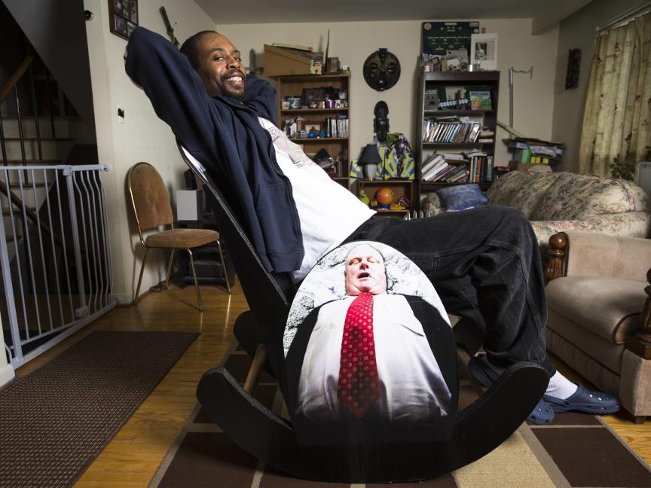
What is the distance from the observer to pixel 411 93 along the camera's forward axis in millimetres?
4759

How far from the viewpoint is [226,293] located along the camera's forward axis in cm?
314

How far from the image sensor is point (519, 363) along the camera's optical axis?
108 cm

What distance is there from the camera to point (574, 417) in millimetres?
1503

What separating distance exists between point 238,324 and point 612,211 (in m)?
2.14

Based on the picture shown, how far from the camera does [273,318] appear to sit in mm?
1160

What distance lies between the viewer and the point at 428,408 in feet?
3.46

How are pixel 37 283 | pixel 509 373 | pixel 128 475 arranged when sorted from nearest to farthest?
1. pixel 509 373
2. pixel 128 475
3. pixel 37 283

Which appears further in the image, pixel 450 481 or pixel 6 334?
pixel 6 334

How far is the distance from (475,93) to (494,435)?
4182mm

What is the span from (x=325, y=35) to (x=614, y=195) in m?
3.55

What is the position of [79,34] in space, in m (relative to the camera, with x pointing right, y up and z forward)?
(-1.79, 1.53, 3.17)

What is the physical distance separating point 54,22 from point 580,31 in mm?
4548

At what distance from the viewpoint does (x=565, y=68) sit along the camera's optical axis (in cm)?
442

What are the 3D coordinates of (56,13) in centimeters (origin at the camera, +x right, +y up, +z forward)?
(-187, 160, 303)

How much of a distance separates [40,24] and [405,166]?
3407mm

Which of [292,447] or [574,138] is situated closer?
[292,447]

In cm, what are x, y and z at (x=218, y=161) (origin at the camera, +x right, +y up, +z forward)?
(-29, 22, 116)

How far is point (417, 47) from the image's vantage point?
4691mm

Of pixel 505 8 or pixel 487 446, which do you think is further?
pixel 505 8

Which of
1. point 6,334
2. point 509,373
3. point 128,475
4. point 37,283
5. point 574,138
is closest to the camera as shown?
point 509,373

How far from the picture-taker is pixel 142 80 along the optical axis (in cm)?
106

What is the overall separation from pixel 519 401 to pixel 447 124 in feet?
12.8
